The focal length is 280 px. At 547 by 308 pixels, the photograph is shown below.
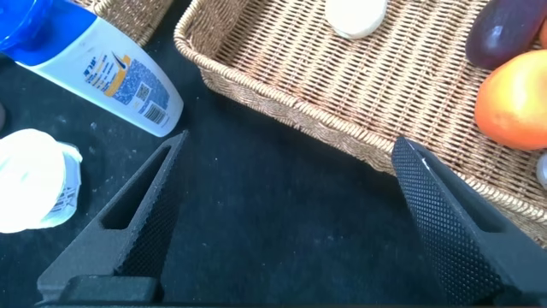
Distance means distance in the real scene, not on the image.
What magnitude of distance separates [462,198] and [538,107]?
170 millimetres

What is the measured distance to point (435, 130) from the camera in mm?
255

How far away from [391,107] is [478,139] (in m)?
0.08

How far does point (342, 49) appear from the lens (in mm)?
287

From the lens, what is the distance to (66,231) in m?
0.29

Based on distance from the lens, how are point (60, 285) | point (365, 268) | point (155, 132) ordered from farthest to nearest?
1. point (155, 132)
2. point (365, 268)
3. point (60, 285)

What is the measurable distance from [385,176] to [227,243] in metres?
0.16

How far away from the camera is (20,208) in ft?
0.88

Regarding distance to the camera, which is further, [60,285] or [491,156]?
[491,156]

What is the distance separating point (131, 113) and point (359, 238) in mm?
229

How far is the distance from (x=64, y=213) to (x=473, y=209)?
354 millimetres

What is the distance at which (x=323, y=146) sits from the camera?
0.27 m

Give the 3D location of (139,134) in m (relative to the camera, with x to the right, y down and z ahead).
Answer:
(-0.147, -0.025, 0.309)

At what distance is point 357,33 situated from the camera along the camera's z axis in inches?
10.66

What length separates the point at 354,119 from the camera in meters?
0.27

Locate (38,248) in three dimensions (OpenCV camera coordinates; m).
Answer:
(-0.250, 0.098, 0.295)

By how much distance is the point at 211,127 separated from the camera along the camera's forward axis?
0.975 ft

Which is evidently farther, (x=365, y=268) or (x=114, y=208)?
(x=365, y=268)

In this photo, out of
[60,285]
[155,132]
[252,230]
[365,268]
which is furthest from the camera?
[155,132]

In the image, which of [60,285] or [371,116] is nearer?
[60,285]

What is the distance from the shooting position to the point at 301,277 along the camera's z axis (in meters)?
0.25

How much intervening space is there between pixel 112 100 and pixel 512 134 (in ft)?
1.02

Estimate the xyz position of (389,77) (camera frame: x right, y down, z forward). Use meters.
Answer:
(0.116, -0.078, 0.272)
